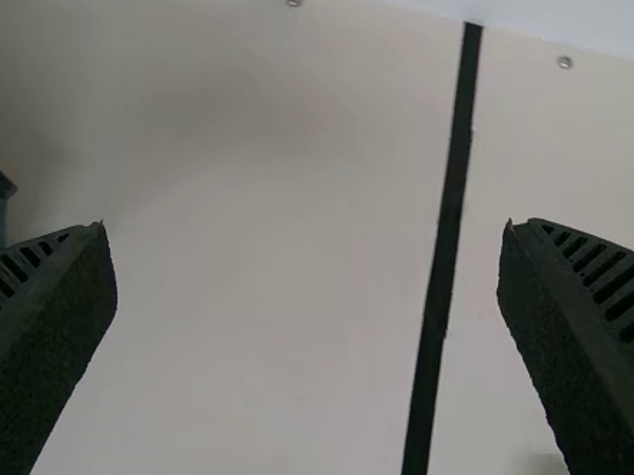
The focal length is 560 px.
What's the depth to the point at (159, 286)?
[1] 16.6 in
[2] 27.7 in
1

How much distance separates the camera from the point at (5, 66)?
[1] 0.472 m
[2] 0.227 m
1

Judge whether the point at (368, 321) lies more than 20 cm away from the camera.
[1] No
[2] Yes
2

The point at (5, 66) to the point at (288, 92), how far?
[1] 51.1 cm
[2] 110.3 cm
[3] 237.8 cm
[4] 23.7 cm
4

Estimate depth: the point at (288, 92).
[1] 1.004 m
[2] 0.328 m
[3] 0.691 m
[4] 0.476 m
4

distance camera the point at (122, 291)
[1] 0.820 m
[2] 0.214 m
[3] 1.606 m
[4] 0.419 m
4

